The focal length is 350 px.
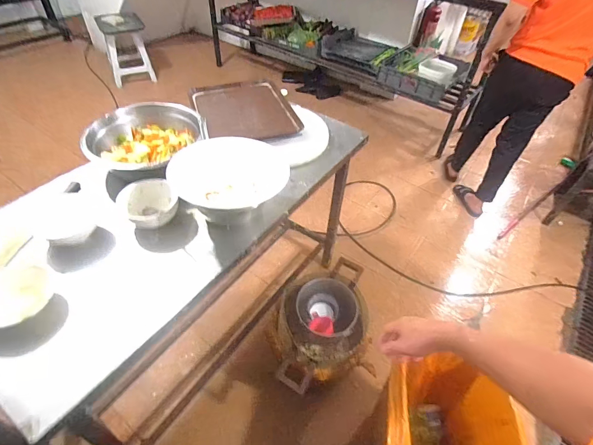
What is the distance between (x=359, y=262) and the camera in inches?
71.75

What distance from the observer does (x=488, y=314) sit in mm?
1630

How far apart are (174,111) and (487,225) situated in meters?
1.783

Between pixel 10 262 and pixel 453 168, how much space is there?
87.28 inches

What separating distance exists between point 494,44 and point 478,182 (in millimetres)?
757

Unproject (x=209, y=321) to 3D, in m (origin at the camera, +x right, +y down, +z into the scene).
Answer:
(-0.390, 0.446, 1.566)

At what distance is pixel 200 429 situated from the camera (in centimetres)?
123.5

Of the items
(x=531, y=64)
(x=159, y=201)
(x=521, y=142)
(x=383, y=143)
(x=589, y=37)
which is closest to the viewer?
(x=159, y=201)

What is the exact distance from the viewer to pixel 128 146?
3.478 ft

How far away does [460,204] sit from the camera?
6.818 feet

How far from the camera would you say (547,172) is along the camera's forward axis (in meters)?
2.379

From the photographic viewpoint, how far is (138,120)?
106.4 cm

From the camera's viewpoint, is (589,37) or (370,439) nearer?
(370,439)

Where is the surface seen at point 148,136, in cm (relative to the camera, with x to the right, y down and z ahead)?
(-46.4, -26.9, 109.5)

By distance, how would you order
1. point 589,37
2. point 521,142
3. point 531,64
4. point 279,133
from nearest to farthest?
point 279,133 < point 589,37 < point 531,64 < point 521,142

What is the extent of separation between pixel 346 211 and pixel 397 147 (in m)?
0.758

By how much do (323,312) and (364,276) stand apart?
54.2cm

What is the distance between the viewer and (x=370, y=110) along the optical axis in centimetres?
260.4

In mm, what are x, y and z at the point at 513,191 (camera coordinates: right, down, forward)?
(1333, -188, 2151)

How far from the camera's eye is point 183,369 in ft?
4.707

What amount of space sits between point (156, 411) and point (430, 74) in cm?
219.6

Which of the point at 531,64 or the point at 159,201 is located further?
the point at 531,64

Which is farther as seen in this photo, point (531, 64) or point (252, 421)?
point (531, 64)
